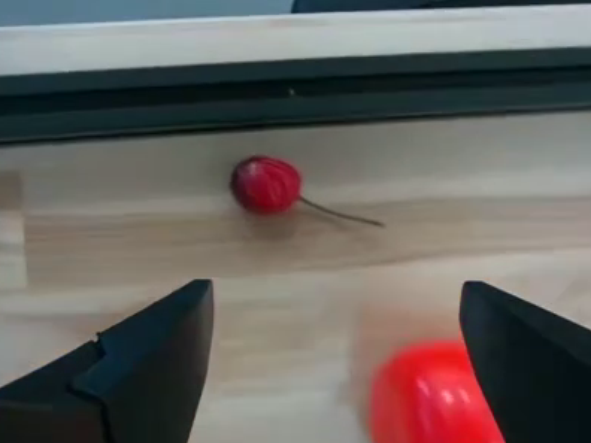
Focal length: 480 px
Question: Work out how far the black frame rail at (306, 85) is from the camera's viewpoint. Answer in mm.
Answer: 160

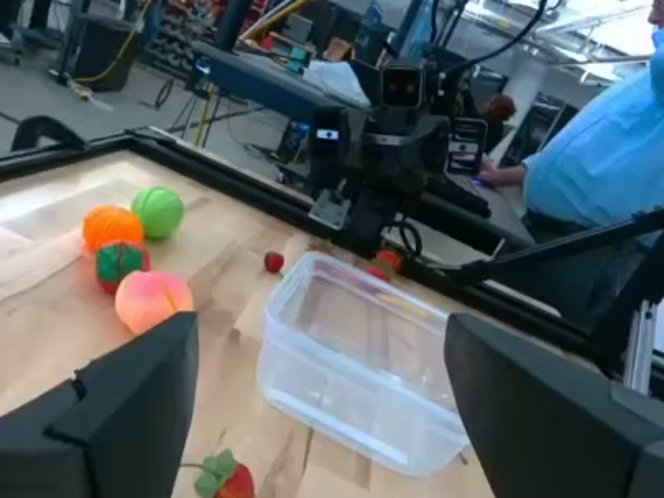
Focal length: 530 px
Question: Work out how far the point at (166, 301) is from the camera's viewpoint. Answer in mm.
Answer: 324

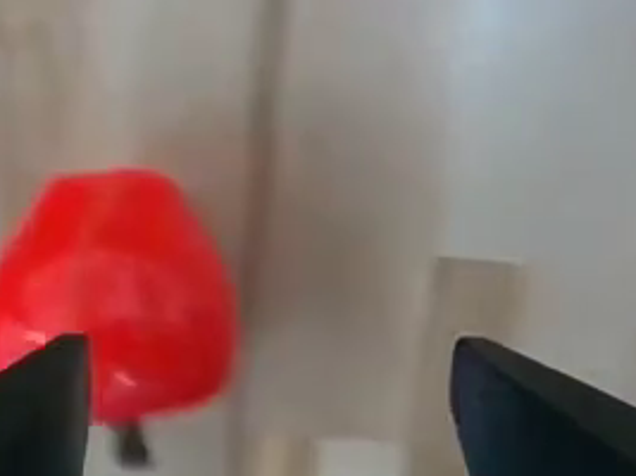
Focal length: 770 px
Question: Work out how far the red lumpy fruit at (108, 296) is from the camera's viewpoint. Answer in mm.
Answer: 153

